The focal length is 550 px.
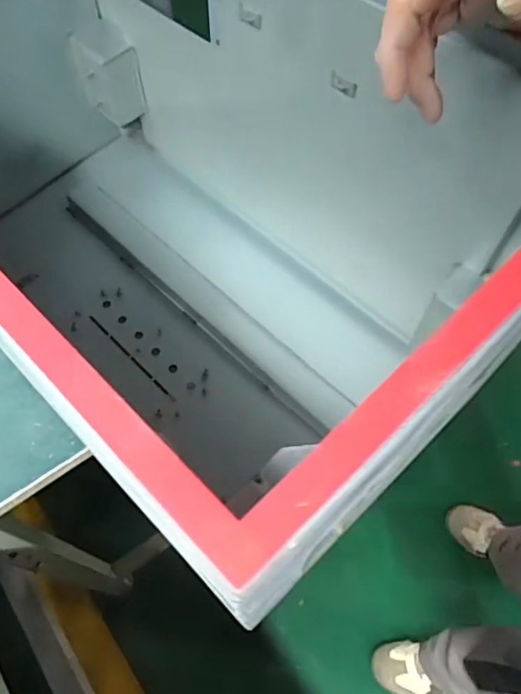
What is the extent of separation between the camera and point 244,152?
0.55 meters

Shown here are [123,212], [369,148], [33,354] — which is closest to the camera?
[33,354]

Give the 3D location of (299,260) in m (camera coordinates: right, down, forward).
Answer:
(0.036, -0.091, 0.604)

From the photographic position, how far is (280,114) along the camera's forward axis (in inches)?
18.84

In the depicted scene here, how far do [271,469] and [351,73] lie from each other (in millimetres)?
283

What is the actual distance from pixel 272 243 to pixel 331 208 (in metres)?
0.11

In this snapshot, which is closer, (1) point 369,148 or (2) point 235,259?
(1) point 369,148

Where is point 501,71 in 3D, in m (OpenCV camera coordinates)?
(0.129, -0.151, 0.325)

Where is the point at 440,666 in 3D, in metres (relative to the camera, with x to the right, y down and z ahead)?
(0.309, 0.569, 0.984)

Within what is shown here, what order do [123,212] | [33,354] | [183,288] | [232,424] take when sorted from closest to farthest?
[33,354]
[232,424]
[183,288]
[123,212]

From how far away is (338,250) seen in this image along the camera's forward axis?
0.55 m

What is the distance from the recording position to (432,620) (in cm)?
110.7

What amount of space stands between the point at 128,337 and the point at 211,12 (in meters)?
0.30

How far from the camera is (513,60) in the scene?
1.037 feet

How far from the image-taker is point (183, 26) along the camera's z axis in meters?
0.48

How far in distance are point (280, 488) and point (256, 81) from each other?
0.38m

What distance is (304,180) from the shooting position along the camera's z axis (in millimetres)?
523

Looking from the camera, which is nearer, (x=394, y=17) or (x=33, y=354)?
(x=33, y=354)

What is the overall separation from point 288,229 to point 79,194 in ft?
0.84

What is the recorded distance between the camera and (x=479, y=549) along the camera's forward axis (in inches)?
44.43

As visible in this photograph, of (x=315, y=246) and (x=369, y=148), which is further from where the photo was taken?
(x=315, y=246)

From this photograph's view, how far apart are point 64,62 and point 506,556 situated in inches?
42.52

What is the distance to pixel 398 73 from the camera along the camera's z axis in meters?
0.28
